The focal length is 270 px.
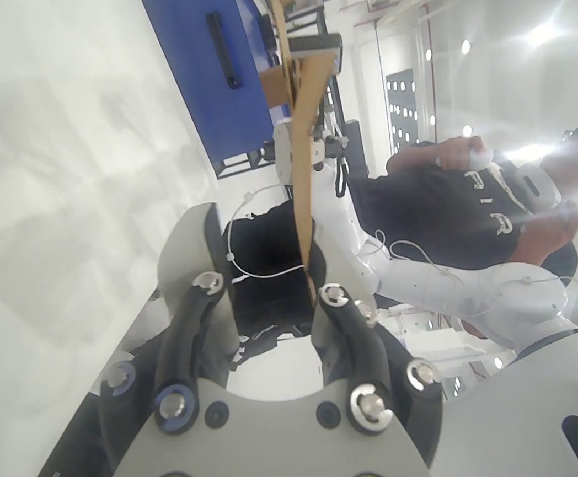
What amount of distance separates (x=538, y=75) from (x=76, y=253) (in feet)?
21.17

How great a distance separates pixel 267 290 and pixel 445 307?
17.55 inches

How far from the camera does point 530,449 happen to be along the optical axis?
0.26m

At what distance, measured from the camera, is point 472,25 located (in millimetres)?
5011

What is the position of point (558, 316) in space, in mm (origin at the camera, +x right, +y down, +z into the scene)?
(409, 118, 389)

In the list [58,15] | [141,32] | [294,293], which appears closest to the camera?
[58,15]

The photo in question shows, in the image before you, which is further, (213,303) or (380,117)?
(380,117)

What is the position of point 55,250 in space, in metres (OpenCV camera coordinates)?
(-0.204, 0.011, 0.214)

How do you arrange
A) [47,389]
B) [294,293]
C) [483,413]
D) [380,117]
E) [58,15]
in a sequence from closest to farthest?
1. [47,389]
2. [58,15]
3. [483,413]
4. [294,293]
5. [380,117]

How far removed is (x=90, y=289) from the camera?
23.9cm

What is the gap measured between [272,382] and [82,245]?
2.54 meters

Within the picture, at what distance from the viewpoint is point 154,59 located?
1.415ft

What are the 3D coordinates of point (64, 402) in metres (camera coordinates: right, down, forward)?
(-0.179, 0.132, 0.193)

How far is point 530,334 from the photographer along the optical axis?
395 mm

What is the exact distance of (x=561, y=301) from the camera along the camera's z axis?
1.275 ft

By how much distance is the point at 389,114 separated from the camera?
6.98m

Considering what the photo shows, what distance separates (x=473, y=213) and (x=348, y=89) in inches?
292.53

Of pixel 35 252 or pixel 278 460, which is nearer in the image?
pixel 278 460

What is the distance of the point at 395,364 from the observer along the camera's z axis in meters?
0.07

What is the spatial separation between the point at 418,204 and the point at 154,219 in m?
0.65

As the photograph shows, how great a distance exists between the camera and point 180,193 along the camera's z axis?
0.43 meters

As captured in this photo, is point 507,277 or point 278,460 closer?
point 278,460

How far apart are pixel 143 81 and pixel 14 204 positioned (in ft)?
0.98
